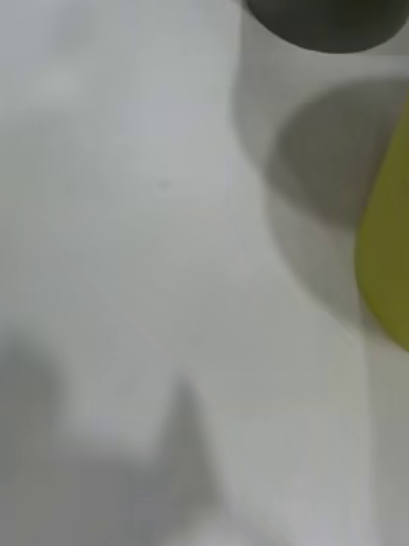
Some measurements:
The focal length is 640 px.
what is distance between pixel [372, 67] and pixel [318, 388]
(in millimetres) 274 mm.
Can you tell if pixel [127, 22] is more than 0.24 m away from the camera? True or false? True.
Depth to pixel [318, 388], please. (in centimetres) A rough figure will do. 43 cm.
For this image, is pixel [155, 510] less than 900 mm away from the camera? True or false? True.
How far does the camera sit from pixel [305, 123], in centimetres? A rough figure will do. 50 cm.
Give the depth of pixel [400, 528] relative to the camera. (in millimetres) 406 mm.
